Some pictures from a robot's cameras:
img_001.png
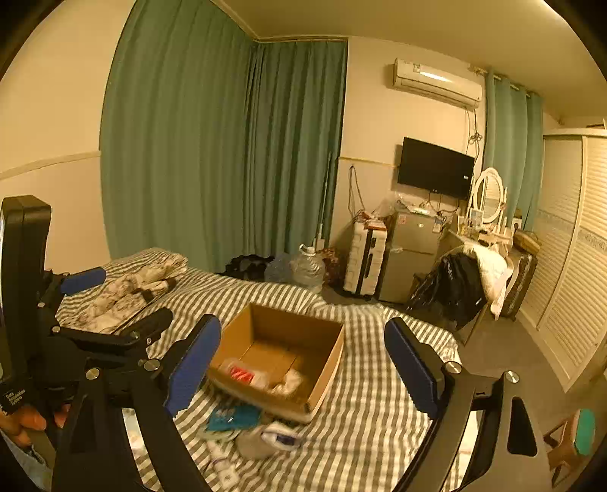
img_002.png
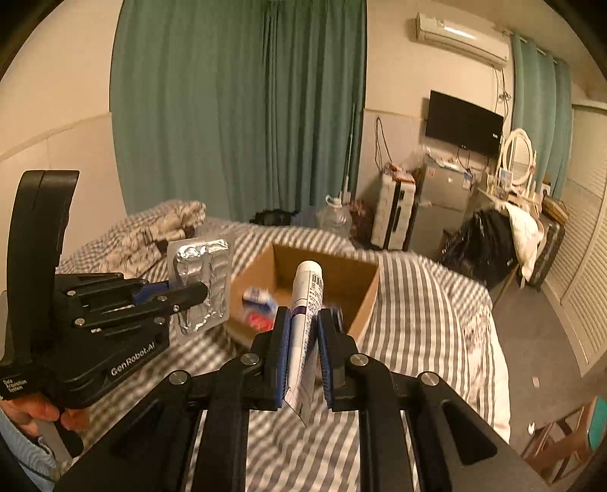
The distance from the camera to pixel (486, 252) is 91 cm.
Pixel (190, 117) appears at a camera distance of 115 cm.
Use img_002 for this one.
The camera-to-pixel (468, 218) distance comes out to 109 cm.
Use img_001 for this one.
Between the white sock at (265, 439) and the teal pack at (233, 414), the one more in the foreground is the white sock.
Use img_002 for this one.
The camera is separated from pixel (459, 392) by 26 cm.
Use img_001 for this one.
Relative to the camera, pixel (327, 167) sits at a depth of 217 cm.
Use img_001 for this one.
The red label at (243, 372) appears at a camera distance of 40 cm.
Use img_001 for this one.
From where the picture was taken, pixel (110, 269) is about 61 cm away.
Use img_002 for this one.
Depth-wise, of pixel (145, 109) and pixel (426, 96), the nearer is pixel (145, 109).
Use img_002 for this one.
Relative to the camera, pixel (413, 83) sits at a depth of 146 cm.
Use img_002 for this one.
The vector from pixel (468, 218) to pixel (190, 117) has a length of 178 cm.
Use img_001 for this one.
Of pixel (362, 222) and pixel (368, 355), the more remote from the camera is pixel (362, 222).
